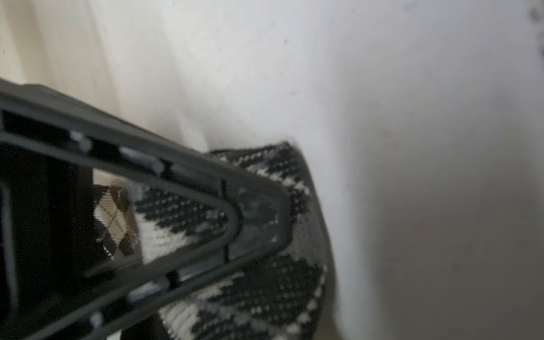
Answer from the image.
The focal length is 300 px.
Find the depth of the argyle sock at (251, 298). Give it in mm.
71 mm

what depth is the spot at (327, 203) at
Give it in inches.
3.3 in

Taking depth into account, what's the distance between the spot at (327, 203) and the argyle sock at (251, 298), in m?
0.031 m

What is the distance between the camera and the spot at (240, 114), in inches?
3.8 in

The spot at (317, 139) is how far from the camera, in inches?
3.2 in

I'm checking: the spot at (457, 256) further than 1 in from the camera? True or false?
true

